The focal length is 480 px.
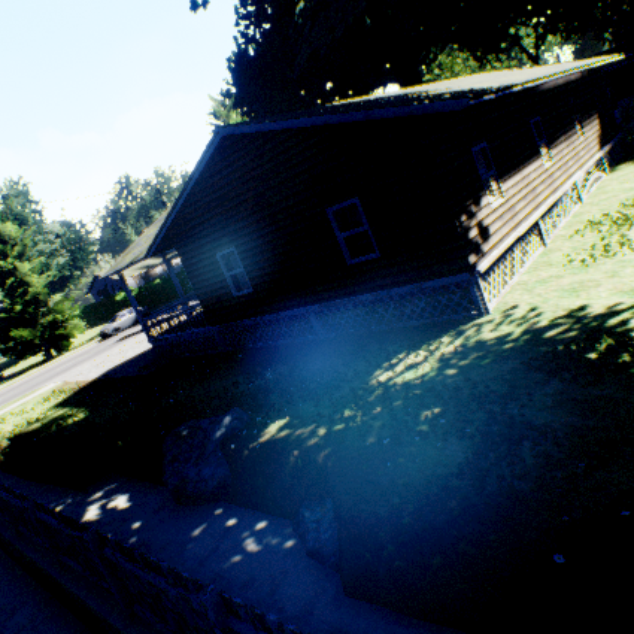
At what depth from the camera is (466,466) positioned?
21.3ft

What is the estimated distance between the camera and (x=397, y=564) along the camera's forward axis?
5.27 m

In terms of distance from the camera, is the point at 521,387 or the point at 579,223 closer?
the point at 521,387

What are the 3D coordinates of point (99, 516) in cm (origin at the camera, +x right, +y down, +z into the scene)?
(-524, 476, 1106)

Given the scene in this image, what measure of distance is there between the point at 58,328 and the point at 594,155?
41.7 metres

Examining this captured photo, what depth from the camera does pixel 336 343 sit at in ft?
44.6

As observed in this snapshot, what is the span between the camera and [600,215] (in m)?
15.9

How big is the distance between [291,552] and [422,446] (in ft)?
8.71

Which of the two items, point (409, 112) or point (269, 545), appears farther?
point (409, 112)

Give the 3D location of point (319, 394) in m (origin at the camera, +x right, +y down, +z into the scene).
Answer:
(0.00, 1.66, 10.52)

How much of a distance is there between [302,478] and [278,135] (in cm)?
865

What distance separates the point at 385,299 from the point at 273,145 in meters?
5.08

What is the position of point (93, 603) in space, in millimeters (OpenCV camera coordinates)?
(-3107, 3937, 6416)

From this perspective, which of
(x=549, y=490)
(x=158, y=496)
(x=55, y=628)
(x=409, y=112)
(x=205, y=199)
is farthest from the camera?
(x=205, y=199)

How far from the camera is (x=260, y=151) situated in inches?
511

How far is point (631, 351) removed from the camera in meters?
7.62

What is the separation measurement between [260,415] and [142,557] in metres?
5.88

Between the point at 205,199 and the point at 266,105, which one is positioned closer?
the point at 205,199

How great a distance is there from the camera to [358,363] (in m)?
11.5

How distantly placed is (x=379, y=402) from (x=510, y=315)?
3.78 metres

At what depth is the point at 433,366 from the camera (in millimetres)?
9779

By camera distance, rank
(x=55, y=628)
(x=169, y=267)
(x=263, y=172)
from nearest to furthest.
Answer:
(x=55, y=628) → (x=263, y=172) → (x=169, y=267)

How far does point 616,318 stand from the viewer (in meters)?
8.88
